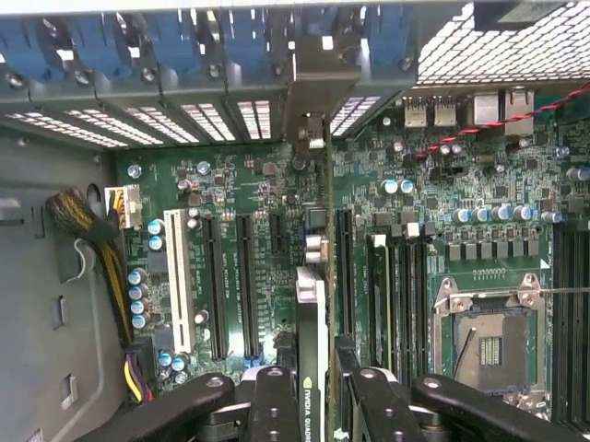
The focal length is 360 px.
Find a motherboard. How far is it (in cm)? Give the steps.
Position in the image: (443, 232)
Edges: (126, 258), (553, 262)
Size in the image = sqrt((553 - 126)**2 + (262 - 258)**2) = 427 px
True size ~ 27.6 cm
Distance from the camera = focal length * true size / size in the image = 360 * 27.6 / 427 = 23.3 cm
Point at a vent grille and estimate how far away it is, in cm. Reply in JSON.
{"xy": [549, 50], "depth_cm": 14.9}
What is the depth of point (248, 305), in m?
0.226
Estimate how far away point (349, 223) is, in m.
0.224
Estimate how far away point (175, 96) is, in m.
0.117
